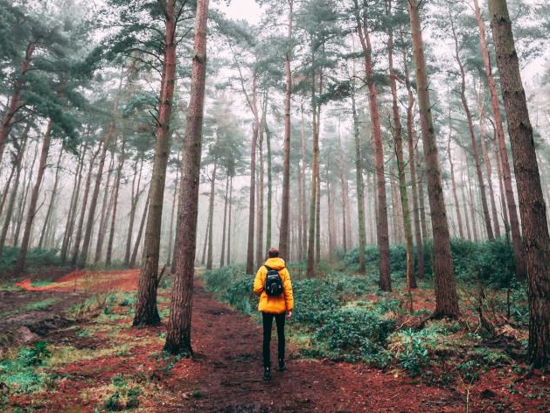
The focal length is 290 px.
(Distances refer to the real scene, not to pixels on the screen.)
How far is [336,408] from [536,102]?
3720cm

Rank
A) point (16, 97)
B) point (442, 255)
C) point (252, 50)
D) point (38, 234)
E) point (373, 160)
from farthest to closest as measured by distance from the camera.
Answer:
1. point (38, 234)
2. point (373, 160)
3. point (252, 50)
4. point (16, 97)
5. point (442, 255)

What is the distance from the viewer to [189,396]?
4.15 metres

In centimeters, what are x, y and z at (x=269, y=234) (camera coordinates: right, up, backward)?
(-33, -171, -1806)

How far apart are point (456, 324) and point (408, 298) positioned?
10.8 ft

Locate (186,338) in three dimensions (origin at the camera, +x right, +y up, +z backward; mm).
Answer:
(-1726, -2567, -5669)

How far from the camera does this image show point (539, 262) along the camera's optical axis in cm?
410

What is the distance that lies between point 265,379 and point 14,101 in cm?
1758

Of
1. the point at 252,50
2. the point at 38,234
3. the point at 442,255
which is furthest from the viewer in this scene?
the point at 38,234

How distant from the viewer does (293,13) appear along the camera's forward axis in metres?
15.1

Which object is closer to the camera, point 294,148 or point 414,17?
point 414,17

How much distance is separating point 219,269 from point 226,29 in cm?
1411

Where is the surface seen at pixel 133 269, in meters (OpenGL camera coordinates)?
(-10.08, -4.50, -20.64)

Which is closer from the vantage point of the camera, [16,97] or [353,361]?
[353,361]

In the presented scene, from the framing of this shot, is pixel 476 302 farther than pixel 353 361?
Yes

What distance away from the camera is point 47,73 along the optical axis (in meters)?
17.2

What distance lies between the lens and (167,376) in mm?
4653

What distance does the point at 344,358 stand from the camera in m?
5.43

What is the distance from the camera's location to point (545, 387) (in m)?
3.53

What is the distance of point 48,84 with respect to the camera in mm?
14735

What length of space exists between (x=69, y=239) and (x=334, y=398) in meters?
26.6

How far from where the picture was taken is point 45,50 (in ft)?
52.1

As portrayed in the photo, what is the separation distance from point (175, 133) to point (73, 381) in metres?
19.2
